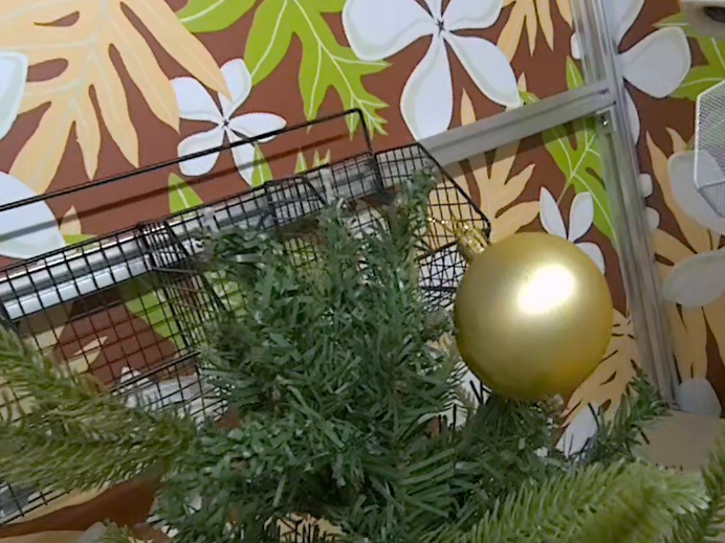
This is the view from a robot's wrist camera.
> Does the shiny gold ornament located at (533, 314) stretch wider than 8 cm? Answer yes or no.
No.
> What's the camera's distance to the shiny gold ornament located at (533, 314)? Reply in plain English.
The shiny gold ornament located at (533, 314) appears at a camera distance of 24 cm.
